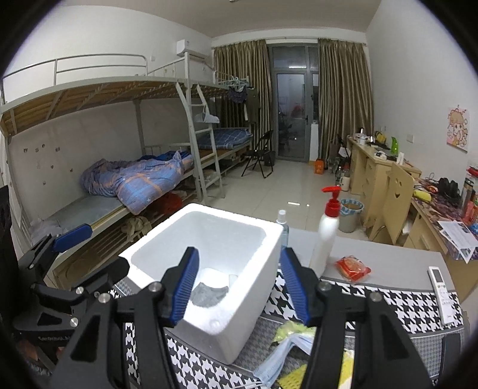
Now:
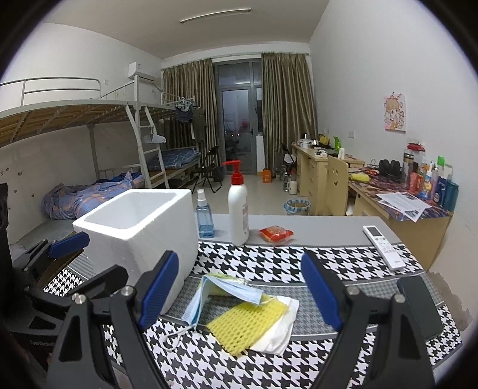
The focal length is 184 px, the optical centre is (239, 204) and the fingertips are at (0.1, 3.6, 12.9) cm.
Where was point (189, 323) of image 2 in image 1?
[261, 380]
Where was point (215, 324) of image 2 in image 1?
[287, 379]
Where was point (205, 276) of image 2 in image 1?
[288, 335]
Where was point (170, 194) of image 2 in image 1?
[254, 228]
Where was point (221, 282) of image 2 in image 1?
[302, 340]
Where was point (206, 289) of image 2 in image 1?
[287, 350]
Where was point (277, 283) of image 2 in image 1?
[350, 332]
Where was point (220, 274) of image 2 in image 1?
[296, 322]
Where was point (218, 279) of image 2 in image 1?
[301, 335]
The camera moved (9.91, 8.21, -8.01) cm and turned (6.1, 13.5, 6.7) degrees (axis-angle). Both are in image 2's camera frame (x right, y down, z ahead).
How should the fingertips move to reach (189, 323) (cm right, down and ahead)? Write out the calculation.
Match in image 1: (261, 380)
Lens distortion: too large to triangulate
Estimated depth ≈ 22.5 cm
Right of the camera ≈ -7.5 cm
Down from the camera ≈ 17.7 cm
Offset = (right, down, depth) − fingertips = (-7.5, 17.7, 22.5) − (0.1, 3.6, 12.9) = (-7.6, 14.1, 9.6) cm
Is that point where the fingertips would close? no
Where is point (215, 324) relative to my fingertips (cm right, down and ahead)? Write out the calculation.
Match in image 1: (287, 379)
Lens distortion: too large to triangulate
Estimated depth ≈ 22.7 cm
Right of the camera ≈ -3.6 cm
Down from the camera ≈ 17.7 cm
Offset = (right, down, depth) − fingertips = (-3.6, 17.7, 22.7) − (0.1, 3.6, 12.9) = (-3.7, 14.1, 9.8) cm
Is that point where the fingertips would close? no
